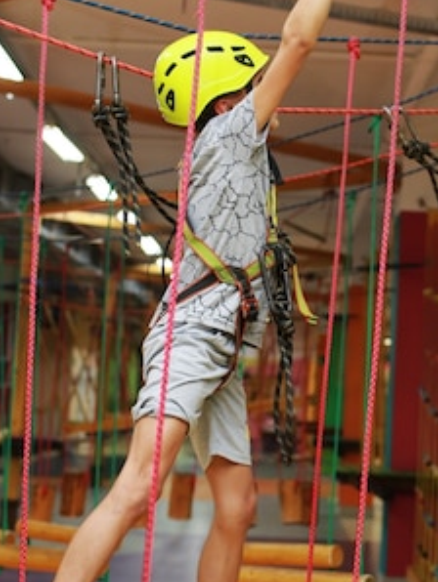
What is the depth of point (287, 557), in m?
2.891
